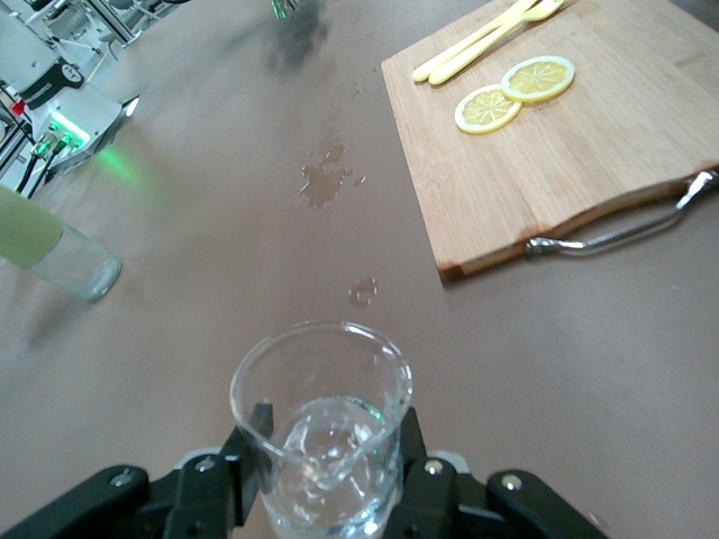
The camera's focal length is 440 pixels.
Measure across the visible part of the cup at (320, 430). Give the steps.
Real size ≈ 4.7 cm
Endpoints: (239, 430), (399, 430)
Size in pixels = 399 - 239 = 160 px
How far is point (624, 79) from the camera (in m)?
0.32
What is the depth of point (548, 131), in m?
0.33
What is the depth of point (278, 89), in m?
0.66
